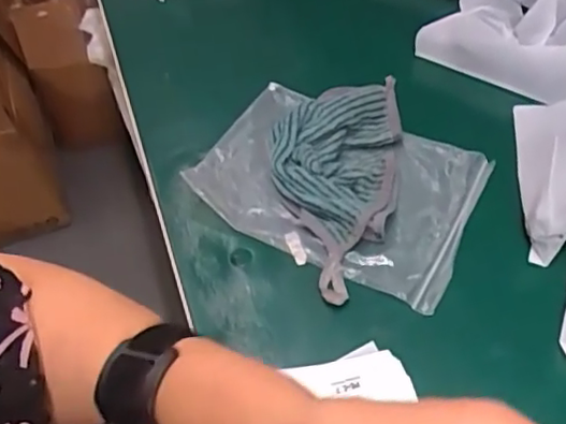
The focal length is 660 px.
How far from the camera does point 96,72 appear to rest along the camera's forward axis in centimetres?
139.9

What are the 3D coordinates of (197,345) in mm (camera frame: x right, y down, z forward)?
(-39, 63, 316)

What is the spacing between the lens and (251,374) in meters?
0.290

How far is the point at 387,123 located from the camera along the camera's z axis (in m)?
0.537

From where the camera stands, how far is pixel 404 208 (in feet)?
1.593

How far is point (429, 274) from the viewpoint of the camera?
0.451m

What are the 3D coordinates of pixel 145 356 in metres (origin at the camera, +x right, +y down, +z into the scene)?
(-0.062, 0.067, 0.312)

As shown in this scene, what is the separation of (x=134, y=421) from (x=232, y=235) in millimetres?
199

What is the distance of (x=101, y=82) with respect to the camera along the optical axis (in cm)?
141.0

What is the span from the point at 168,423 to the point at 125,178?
134.3cm

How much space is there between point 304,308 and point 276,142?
5.46 inches

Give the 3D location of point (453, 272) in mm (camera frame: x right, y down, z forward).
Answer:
(121, 42, 455)

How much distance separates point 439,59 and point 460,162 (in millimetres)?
131

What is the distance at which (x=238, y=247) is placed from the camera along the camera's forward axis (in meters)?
0.480

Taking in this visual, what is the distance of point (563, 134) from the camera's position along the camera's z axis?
0.491 meters

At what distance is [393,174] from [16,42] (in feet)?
3.721

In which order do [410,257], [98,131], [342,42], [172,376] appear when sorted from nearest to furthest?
1. [172,376]
2. [410,257]
3. [342,42]
4. [98,131]

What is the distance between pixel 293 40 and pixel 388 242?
1.292 feet

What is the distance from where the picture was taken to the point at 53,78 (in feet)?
4.675

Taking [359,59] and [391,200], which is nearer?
[391,200]

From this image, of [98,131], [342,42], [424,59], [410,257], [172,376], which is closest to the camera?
[172,376]

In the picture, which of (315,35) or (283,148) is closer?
(283,148)

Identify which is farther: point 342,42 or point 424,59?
point 342,42
